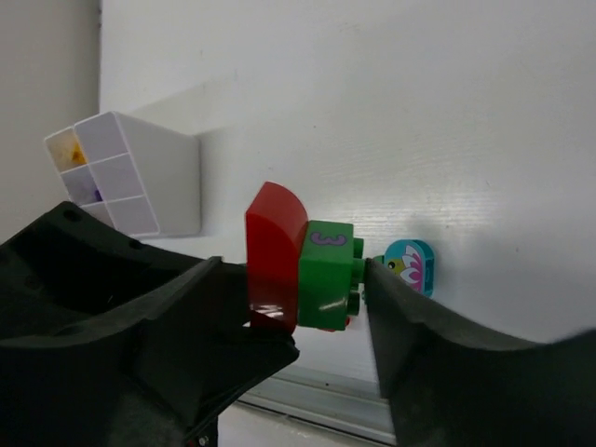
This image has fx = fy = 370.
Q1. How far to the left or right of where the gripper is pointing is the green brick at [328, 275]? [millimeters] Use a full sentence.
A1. The lateral offset of the green brick at [328, 275] from the gripper fingertips is 14 millimeters right.

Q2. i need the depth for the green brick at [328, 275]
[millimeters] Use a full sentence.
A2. The distance between the lens and the green brick at [328, 275] is 131 millimeters.

